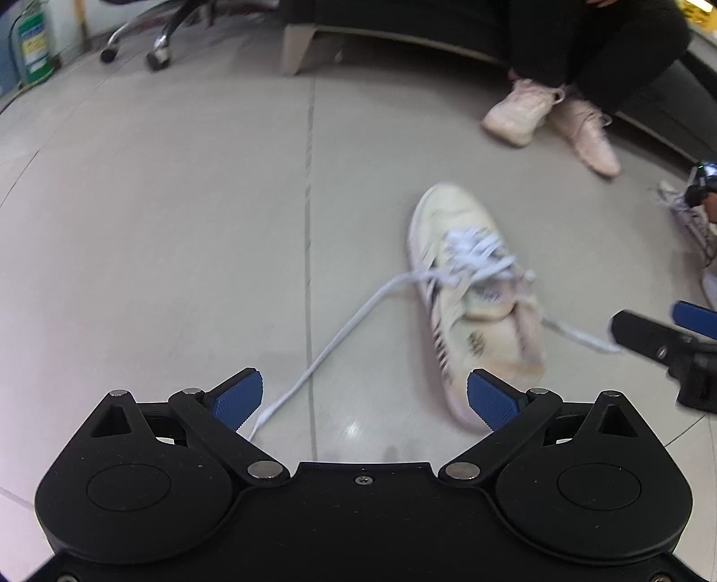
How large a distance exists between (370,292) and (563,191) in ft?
1.261

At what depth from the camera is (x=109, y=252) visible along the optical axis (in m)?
0.286

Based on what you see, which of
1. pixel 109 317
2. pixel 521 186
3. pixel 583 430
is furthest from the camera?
pixel 521 186

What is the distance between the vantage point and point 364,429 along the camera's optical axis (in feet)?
0.787

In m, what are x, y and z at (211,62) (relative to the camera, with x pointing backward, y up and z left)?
(-0.570, 0.543, 0.347)

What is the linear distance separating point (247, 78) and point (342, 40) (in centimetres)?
36.6

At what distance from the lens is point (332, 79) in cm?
54.1

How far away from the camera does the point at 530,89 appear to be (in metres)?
0.473

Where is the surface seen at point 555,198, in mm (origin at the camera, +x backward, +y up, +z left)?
(-438, 153, -291)

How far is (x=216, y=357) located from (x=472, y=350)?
0.662 feet

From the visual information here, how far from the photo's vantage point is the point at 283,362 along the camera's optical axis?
25.9cm

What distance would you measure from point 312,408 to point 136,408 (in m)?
0.175

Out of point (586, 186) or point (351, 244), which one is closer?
point (351, 244)

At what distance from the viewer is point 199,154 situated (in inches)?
15.06

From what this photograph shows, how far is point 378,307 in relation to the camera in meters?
0.296

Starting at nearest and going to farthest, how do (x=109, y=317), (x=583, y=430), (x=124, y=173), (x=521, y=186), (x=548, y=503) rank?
(x=548, y=503) < (x=583, y=430) < (x=109, y=317) < (x=124, y=173) < (x=521, y=186)

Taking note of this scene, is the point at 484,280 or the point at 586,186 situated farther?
the point at 586,186

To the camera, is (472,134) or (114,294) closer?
(114,294)

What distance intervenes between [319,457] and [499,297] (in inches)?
7.45

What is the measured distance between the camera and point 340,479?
6.0 centimetres

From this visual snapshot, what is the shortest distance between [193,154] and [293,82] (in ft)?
0.870

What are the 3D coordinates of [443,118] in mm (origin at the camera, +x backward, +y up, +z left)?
(-507, 309, -137)

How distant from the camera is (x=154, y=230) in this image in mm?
310
